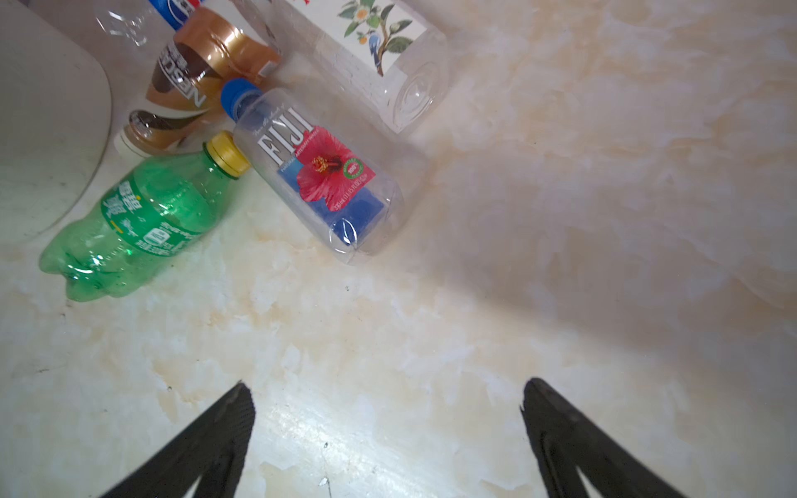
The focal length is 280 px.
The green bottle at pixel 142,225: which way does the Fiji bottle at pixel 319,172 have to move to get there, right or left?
left
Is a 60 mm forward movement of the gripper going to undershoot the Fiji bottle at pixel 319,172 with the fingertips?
yes
